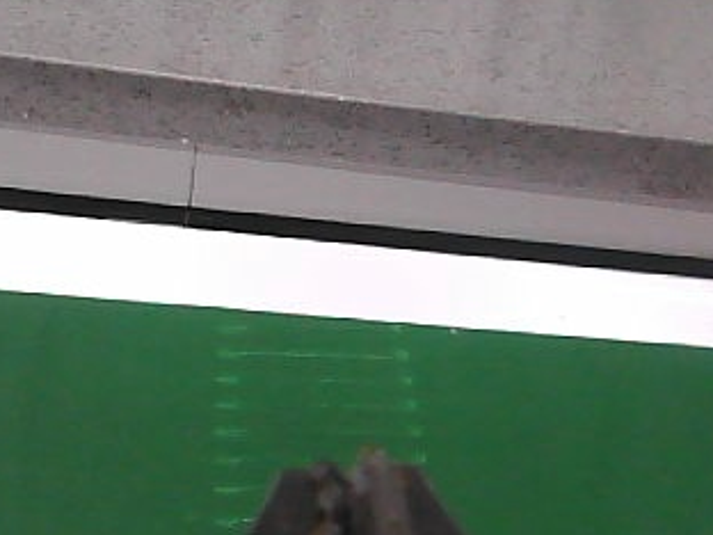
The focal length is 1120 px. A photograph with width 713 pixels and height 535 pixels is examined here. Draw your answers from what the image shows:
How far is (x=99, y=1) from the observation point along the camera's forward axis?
0.643 m

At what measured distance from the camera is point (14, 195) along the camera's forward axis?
63.4 centimetres

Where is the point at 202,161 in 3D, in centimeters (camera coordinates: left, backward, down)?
(8.6, -62.6, -5.9)

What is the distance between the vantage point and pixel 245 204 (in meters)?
0.649

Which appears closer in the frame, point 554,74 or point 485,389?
point 485,389

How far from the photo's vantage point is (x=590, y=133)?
2.026 feet

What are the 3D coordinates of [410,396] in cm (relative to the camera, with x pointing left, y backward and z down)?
(-2.2, -45.2, 5.2)

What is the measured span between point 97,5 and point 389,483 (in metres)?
0.572

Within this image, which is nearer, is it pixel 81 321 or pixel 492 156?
pixel 81 321

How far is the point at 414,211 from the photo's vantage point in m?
0.657

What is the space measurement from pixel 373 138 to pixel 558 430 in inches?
8.84

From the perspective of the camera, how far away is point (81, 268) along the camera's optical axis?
595 mm

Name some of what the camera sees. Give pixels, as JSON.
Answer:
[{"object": "belt", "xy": [362, 458]}]

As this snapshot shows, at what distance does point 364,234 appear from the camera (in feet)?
2.186

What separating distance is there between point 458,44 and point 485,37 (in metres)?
0.026

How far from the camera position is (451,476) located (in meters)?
0.420

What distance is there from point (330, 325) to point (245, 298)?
12.8cm

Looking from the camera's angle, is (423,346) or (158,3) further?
(158,3)
